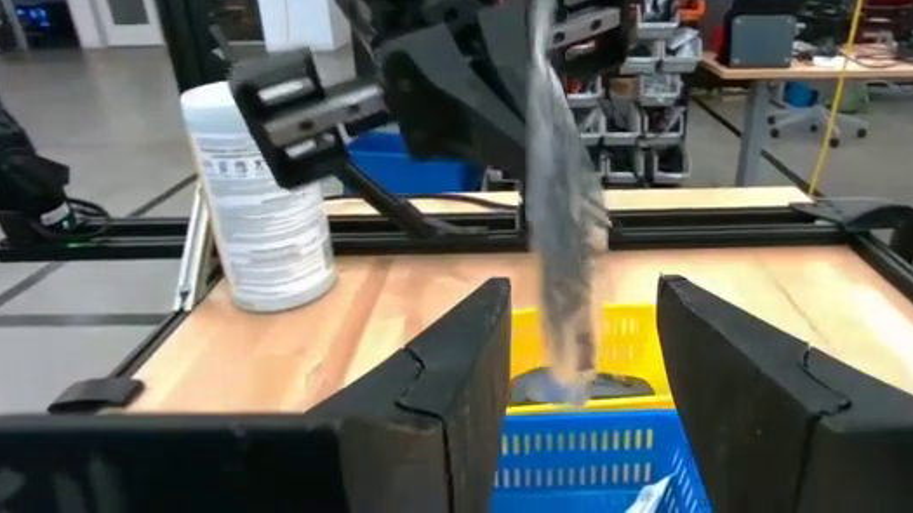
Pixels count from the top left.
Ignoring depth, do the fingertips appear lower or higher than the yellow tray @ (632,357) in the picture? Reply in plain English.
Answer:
The fingertips are higher in the picture.
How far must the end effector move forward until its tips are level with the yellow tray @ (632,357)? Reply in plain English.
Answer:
The yellow tray @ (632,357) lies ahead of the gripper tips, along the gripper axis, by 29.5 cm.
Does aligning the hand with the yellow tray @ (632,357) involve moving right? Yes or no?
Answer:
yes
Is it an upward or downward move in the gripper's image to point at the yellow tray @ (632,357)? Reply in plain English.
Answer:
In the wrist camera frame, the gripper points at the yellow tray @ (632,357) by going down.
